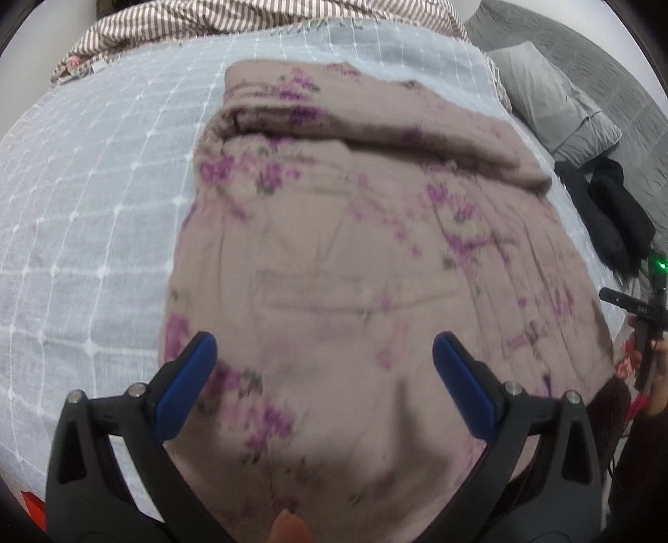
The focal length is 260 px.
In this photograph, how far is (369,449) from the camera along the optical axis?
116 millimetres

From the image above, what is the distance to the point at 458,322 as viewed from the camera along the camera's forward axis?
169 mm

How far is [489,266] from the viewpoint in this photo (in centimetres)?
20.6

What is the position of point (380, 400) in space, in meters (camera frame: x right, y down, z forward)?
(0.033, 0.080, 0.133)

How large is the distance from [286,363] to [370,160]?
19.8 centimetres

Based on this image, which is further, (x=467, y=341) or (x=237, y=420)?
(x=467, y=341)

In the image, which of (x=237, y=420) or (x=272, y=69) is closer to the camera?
(x=237, y=420)

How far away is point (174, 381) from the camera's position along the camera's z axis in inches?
2.76

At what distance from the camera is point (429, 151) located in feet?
0.869

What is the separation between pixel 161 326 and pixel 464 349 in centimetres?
18.6

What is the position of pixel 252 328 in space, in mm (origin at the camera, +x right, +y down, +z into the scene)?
(-40, 36, 139)

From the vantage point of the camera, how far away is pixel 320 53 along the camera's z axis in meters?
0.514

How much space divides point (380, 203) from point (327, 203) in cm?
4.6

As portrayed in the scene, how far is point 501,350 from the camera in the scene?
164 millimetres

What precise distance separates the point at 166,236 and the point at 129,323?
0.079 meters

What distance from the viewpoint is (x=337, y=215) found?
18.7 centimetres

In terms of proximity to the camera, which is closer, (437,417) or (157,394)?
(157,394)
